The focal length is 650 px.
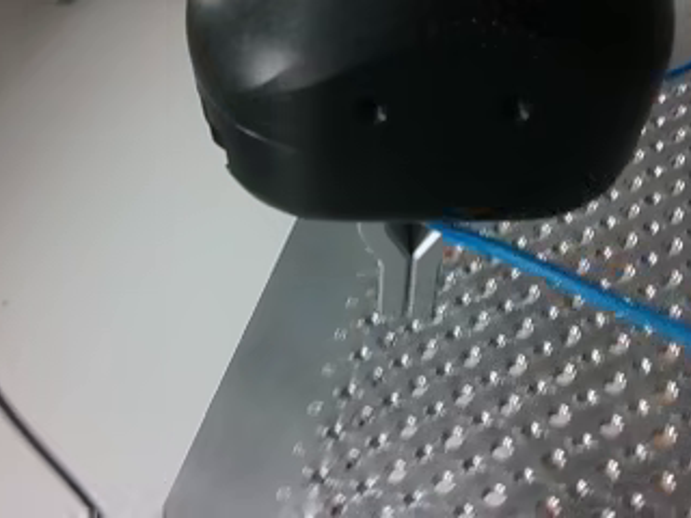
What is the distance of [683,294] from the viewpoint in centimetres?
29.6

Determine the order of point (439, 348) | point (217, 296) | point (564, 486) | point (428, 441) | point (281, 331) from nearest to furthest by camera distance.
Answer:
point (564, 486), point (428, 441), point (439, 348), point (281, 331), point (217, 296)

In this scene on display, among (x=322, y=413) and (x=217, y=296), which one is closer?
(x=322, y=413)

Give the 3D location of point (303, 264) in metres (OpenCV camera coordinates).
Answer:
(-0.022, 0.003, 0.348)

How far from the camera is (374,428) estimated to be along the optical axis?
0.926ft

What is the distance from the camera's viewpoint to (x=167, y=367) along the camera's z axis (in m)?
0.33

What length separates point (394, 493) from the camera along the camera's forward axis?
263 millimetres

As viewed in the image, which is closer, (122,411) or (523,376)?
(523,376)

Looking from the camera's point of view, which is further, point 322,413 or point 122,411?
point 122,411

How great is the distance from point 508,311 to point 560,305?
0.078 feet

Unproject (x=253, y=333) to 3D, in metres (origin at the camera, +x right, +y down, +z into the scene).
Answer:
(-0.046, 0.037, 0.325)

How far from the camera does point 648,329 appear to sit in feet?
0.95

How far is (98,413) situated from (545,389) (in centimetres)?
20.9

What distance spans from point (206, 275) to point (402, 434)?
14.4 centimetres

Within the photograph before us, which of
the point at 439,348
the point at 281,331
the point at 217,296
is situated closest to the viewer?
the point at 439,348

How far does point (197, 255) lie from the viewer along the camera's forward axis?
370 millimetres

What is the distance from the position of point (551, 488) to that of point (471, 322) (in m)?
0.08

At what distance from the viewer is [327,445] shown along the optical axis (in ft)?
0.92

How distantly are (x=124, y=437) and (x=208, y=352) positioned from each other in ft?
0.18

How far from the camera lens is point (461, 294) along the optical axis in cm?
31.8

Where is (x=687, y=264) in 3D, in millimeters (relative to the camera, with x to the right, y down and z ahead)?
(160, 3, 306)

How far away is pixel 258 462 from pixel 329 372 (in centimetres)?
5.1

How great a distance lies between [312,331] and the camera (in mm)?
320
